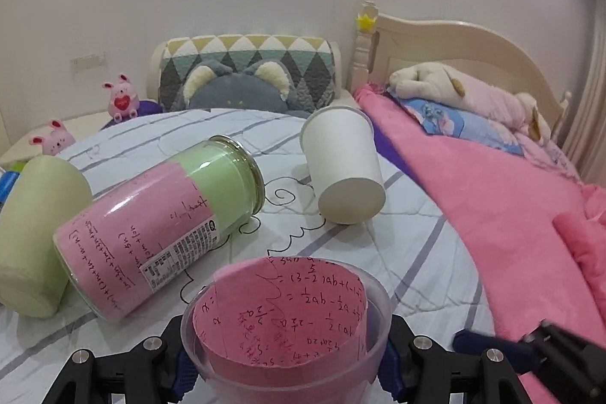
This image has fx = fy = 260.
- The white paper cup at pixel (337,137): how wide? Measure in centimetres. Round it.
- 5 centimetres
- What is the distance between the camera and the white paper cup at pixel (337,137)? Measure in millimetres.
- 195 millimetres
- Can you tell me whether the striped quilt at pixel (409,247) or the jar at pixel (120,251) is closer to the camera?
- the jar
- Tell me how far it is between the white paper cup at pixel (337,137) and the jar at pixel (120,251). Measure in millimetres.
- 168 millimetres
